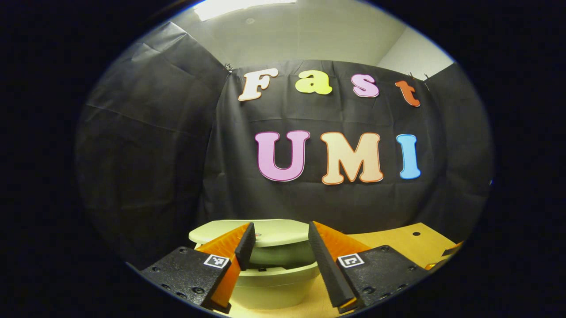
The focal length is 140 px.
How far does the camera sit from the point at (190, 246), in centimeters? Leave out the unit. 56.7
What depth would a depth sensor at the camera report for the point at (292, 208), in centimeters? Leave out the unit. 69.6
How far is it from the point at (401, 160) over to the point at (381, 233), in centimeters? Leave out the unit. 48.7
